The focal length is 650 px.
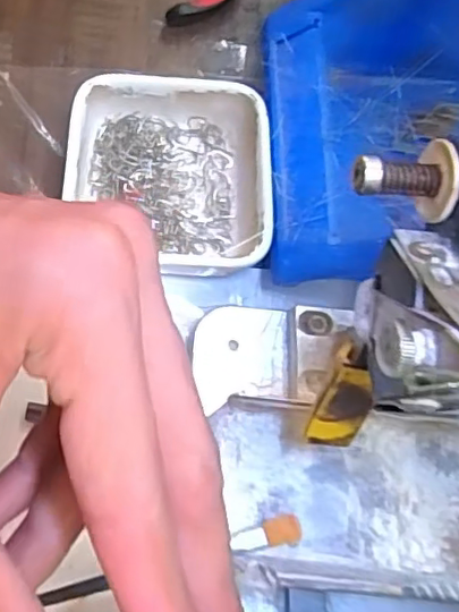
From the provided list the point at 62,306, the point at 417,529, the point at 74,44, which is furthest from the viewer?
the point at 74,44

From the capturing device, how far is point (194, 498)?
140 millimetres

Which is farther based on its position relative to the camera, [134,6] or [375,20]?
[134,6]

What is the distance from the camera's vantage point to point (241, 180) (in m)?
0.283

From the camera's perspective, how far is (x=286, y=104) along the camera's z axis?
0.867ft

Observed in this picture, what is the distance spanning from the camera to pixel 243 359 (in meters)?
0.255

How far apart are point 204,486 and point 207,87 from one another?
178 mm

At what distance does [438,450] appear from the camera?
0.853 ft

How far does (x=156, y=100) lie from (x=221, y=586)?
19.0cm

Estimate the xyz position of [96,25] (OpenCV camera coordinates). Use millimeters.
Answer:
(-64, -138, 294)

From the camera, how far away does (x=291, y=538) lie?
0.239 metres

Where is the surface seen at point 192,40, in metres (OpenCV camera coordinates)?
(-0.018, -0.132, 0.305)

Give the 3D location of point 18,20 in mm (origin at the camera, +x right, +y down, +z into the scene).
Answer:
(-103, -140, 287)

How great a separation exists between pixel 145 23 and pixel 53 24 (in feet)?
0.151

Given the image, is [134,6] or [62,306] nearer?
[62,306]

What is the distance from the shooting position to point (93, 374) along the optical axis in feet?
0.379

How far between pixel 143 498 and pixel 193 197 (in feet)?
0.571

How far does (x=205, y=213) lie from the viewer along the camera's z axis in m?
0.277

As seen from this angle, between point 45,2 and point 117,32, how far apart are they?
0.040 m

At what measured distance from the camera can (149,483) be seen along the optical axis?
12.4 centimetres

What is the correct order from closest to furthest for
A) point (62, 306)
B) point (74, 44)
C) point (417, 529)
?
1. point (62, 306)
2. point (417, 529)
3. point (74, 44)

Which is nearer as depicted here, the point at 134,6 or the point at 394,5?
the point at 394,5

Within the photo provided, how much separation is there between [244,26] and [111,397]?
9.64 inches
